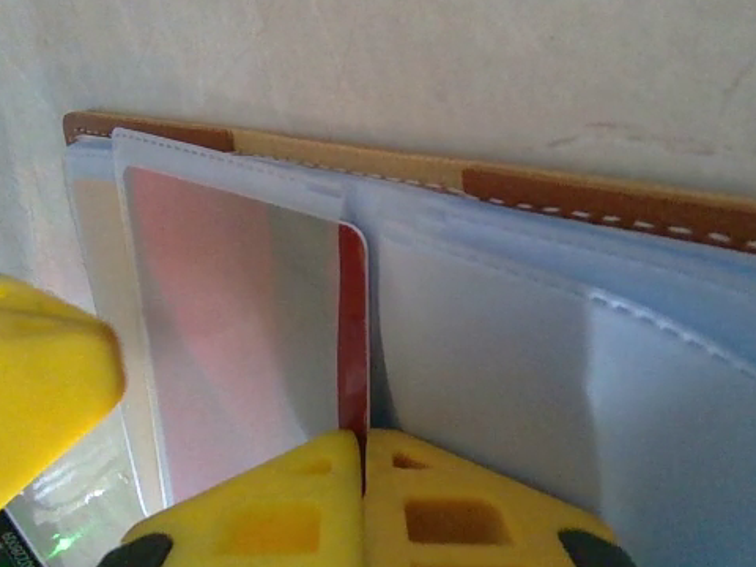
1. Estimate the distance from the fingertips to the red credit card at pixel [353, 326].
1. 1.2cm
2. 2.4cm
2.
